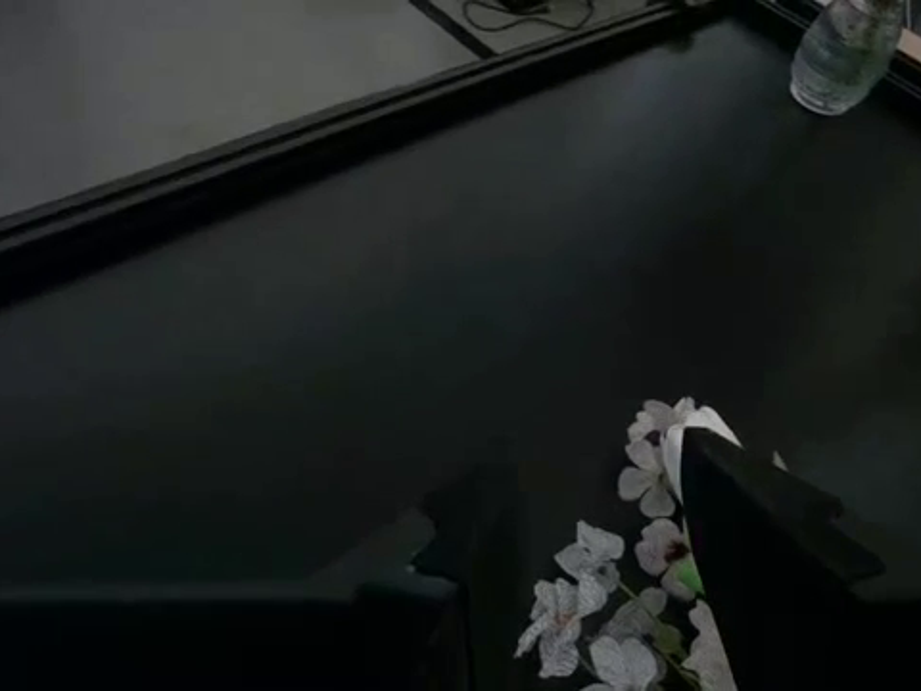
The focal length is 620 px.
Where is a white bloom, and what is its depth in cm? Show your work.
Location: (622, 661)
Edge pixels: (593, 664), (655, 664)
Apparent size = 655 - 593 = 62 px
True size ≈ 2.3 cm
Distance = focal length * true size / apparent size = 620 * 2.3 / 62 = 23.0 cm
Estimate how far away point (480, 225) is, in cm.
38.4
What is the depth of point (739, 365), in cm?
35.7
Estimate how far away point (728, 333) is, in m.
0.370
